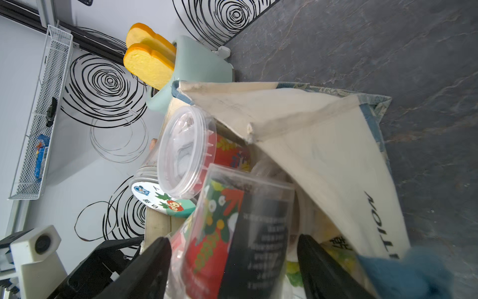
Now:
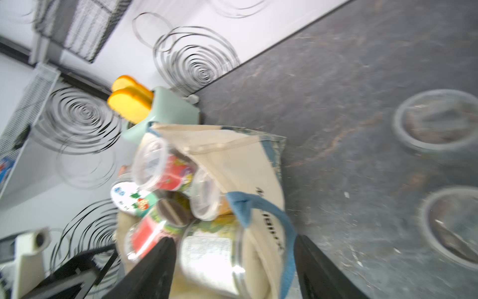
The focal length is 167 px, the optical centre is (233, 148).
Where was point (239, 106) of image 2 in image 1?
[291, 52]
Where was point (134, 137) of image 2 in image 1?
[159, 106]
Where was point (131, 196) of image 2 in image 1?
[158, 196]
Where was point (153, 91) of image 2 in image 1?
[175, 43]
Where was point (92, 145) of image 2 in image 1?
[122, 117]
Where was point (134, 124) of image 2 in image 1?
[158, 90]
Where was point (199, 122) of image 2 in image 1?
[234, 82]
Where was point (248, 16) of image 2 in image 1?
out of view
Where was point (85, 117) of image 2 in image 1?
[110, 87]
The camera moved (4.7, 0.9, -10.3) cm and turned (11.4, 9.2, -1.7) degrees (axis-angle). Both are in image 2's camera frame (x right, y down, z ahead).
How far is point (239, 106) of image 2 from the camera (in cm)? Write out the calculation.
In image 1: (291, 52)
Lens distortion: small, but non-square pixels can throw off triangulation
Depth ≈ 48.7 cm
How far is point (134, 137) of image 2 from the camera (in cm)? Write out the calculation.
In image 1: (159, 106)
Lens distortion: small
Corrected for the turn = (159, 106) rotated by (-11.4, -9.2, 1.7) degrees = (128, 135)
Parallax in x = 128 − 134 = -6 px, too small to triangulate
Depth ≈ 51.7 cm
